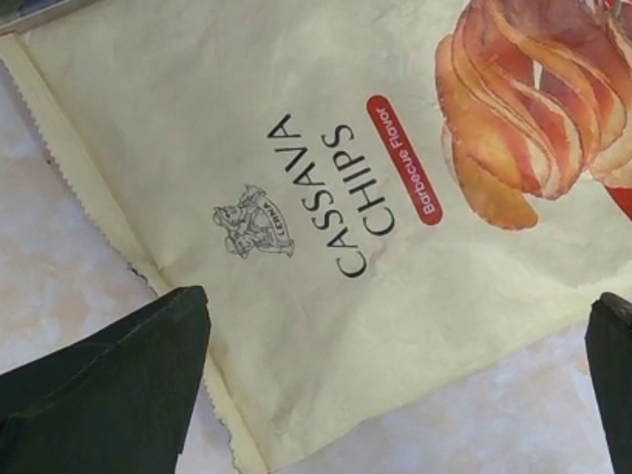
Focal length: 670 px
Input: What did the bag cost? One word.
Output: Unknown
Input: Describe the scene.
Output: A cream-coloured bag of barbecue flavor cassava chips lies on a pale, mottled surface. Dark gripper fingers show at the lower left and right edges, and part of a metallic-looking object is at the top left.
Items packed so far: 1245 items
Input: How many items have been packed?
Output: So far, 1245 items have been packed.
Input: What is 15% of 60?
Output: It's 9.
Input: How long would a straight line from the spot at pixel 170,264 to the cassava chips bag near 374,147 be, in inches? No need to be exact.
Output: 4
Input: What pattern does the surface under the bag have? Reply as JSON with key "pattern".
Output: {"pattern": "mottled"}
